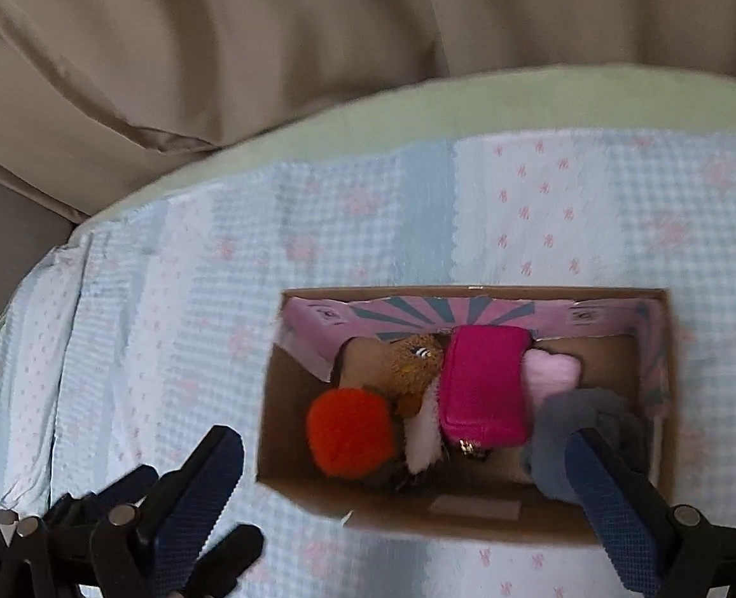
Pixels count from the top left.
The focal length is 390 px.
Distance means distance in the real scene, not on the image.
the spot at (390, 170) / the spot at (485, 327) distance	260 millimetres.
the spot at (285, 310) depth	346 millimetres.
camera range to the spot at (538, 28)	427 millimetres.
